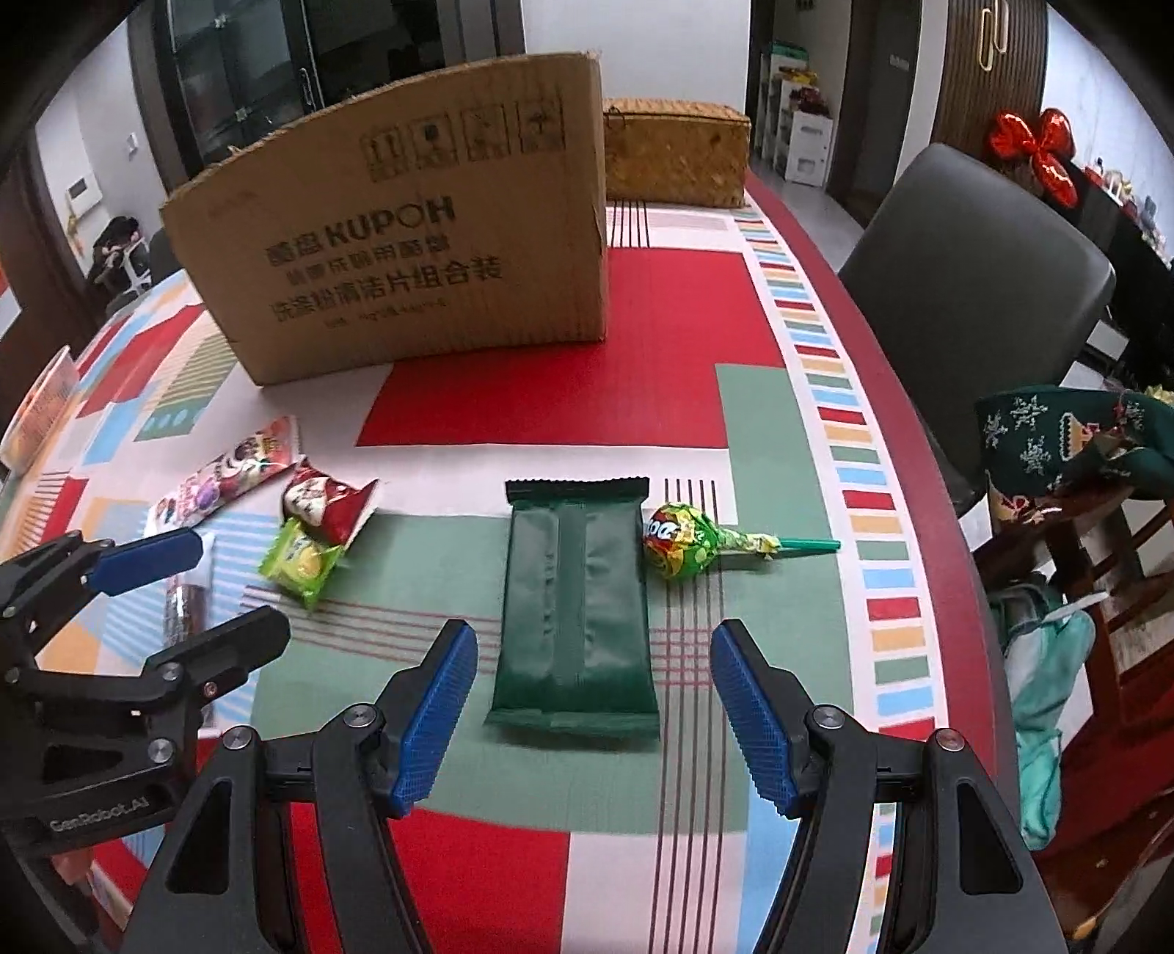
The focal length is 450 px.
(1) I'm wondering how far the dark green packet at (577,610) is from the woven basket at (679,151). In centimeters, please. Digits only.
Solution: 39
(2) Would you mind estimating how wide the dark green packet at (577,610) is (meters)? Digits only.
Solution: 0.05
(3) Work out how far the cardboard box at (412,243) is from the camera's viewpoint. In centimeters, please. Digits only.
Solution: 17
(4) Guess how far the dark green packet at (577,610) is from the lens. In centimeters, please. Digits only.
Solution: 14
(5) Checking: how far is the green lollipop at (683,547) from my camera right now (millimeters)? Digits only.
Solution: 140
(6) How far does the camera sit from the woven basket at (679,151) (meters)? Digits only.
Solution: 0.30
